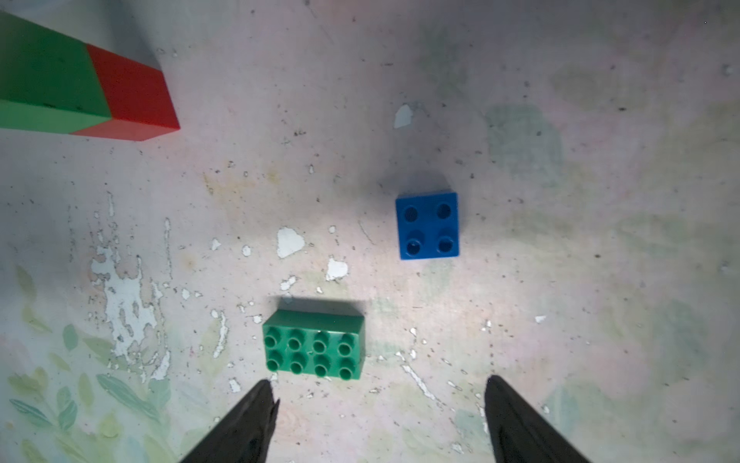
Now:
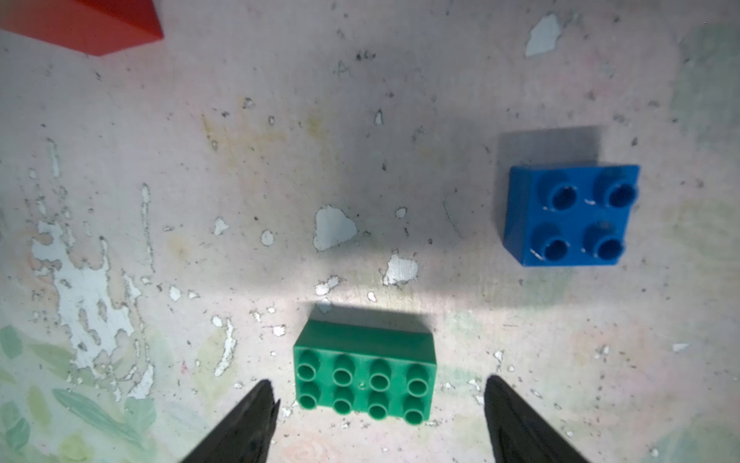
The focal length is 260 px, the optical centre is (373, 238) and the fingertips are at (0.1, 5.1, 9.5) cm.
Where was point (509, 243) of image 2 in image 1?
[400, 246]
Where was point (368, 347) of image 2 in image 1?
[314, 325]
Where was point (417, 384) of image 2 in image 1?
[343, 347]
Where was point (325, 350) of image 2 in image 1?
[284, 327]
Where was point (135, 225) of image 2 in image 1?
[160, 246]
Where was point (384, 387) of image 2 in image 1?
[322, 350]
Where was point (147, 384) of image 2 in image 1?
[165, 366]
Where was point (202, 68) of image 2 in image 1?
[203, 145]
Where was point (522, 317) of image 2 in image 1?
[425, 301]
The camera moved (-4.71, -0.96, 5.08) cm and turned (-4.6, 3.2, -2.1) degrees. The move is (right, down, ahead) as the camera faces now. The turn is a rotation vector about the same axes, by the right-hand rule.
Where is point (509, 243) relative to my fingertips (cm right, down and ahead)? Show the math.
Match in image 1: (400, 246)
Lens distortion: small
Corrected for the turn = (400, 246) rotated by (4.6, -3.2, 2.1) degrees = (385, 226)
Shift in x = 385 − 509 = -124 px
Pixels from centre = 385 − 373 = 12 px
Depth = (focal length × move right − pixels from centre × move ahead) ÷ shift = (260 × (-4.71) − 12 × 5.08) ÷ (-124) = (-1224.6 − 60.96) ÷ (-124) = -1285.56 ÷ (-124) = 10.4 cm
Right of the camera = (x − centre x) × depth ÷ focal length = (509 − 373) × 10.4 ÷ 260 = 5.4 cm
Down from the camera = (y − centre y) × depth ÷ focal length = (243 − 238) × 10.4 ÷ 260 = 0.2 cm
From the fingertips = (right, down, depth) − fingertips = (5.4, 0.2, 10.4) − (0.1, 5.1, 9.5) = (5.3, -4.9, 0.9) cm
Between the fingers? no
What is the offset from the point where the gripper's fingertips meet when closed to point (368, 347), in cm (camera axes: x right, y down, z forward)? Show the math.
Match in image 1: (314, 325)
Lens distortion: small
Corrected for the turn = (314, 325) rotated by (4.6, -3.2, 2.1) degrees = (297, 301)
Shift in x = 297 − 368 = -71 px
Pixels from centre = 297 − 373 = -76 px
Depth = (focal length × move right − pixels from centre × move ahead) ÷ shift = (260 × (-4.71) − (-76) × 5.08) ÷ (-71) = (-1224.6 − (-386.08)) ÷ (-71) = -838.52 ÷ (-71) = 11.8 cm
Right of the camera ≈ -0.2 cm
Down from the camera ≈ 4.6 cm
From the fingertips = (right, down, depth) − fingertips = (-0.2, 4.6, 11.8) − (0.1, 5.1, 9.5) = (-0.3, -0.5, 2.3) cm
Between the fingers? no
